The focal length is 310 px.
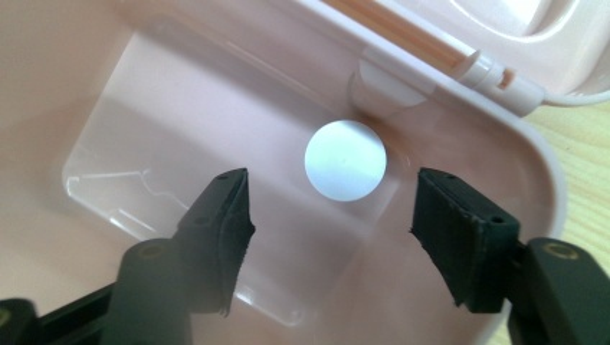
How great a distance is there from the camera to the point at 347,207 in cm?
21.0

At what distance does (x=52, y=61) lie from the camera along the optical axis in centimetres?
16.7

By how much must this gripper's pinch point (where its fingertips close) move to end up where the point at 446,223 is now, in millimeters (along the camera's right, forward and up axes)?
(29, -29, -5)

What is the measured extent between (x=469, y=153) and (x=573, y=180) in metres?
0.169

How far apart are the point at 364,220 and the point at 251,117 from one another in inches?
4.03

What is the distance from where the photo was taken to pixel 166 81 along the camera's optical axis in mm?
205

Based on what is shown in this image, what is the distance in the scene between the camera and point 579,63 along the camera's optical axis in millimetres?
100

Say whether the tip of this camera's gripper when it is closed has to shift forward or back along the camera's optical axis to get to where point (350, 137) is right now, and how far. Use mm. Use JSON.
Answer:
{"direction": "forward", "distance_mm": 38}

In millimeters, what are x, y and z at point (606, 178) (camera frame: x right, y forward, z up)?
(201, 207, -4)

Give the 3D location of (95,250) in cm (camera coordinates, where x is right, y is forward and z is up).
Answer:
(-12.4, 18.5, -4.6)

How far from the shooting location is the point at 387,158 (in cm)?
20.5

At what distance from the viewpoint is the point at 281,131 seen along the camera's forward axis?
20.6 cm

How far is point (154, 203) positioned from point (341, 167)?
0.449 feet

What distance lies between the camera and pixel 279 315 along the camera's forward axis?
0.719 feet

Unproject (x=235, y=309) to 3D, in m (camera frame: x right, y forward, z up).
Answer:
(-0.046, 0.211, -0.093)

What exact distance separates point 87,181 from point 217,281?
189 millimetres

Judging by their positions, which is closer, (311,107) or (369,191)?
(369,191)

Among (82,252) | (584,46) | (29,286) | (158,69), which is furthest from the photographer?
(158,69)

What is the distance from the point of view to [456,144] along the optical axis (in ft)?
0.338

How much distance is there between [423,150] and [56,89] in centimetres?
21.5

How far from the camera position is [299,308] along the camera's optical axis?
218 millimetres

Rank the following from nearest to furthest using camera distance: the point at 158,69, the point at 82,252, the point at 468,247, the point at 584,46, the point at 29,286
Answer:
the point at 468,247, the point at 584,46, the point at 29,286, the point at 82,252, the point at 158,69

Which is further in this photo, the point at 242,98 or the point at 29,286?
the point at 242,98

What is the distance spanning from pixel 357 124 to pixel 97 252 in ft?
0.552

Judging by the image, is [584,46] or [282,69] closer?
[584,46]

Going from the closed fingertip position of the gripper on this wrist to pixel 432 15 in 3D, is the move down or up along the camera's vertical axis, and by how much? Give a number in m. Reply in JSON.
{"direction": "up", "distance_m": 0.058}

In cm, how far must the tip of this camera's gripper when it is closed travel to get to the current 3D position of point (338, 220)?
10.2
